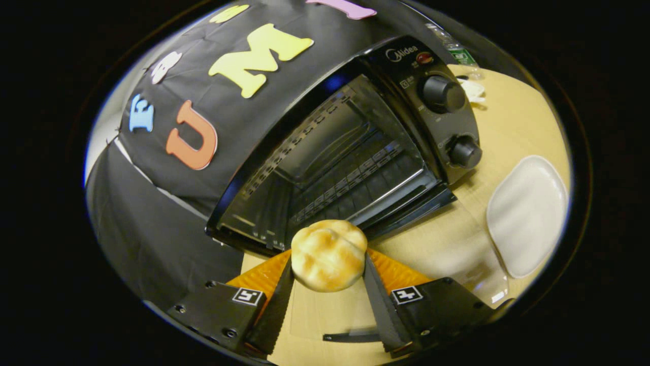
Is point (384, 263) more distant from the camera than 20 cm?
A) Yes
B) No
B) No
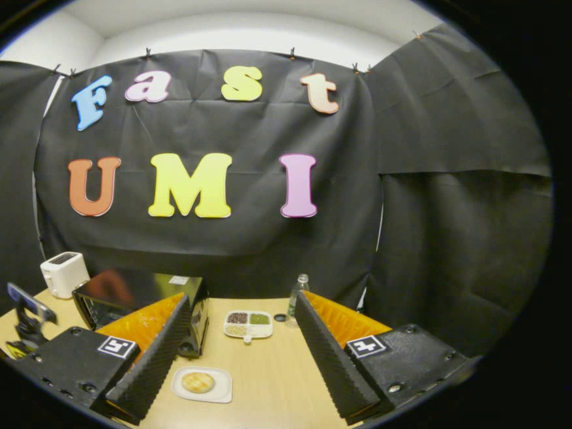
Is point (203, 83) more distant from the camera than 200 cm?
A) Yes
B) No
B) No
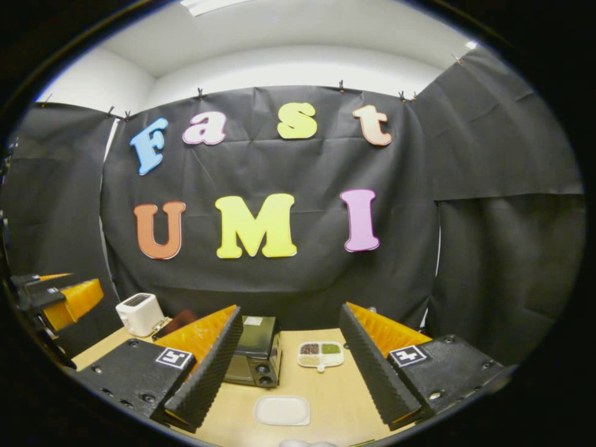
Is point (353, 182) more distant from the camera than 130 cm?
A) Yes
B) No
B) No
